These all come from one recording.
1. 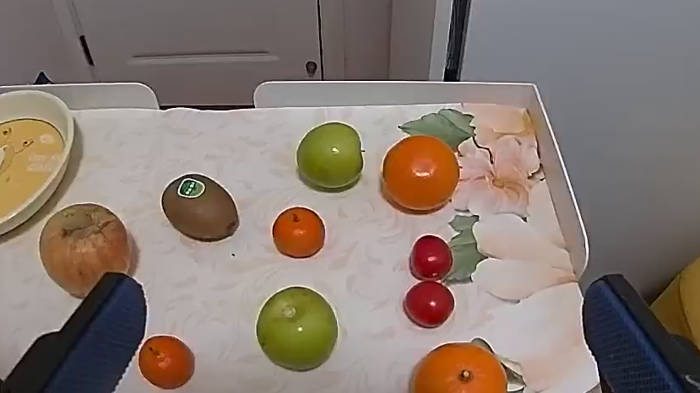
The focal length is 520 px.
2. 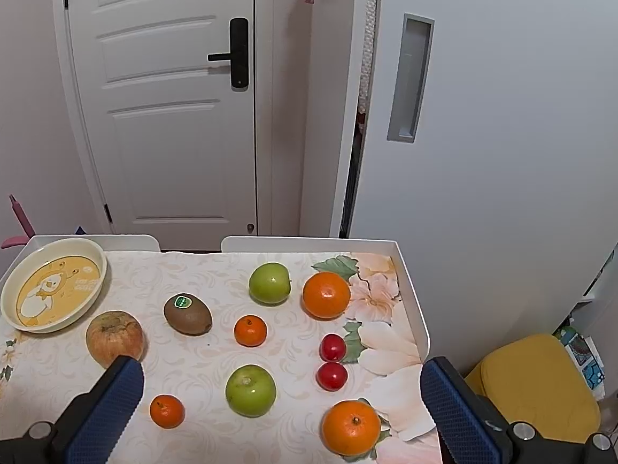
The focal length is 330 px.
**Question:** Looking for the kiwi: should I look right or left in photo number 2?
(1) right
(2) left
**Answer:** 2

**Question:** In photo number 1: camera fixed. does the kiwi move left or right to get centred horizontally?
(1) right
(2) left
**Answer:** 1

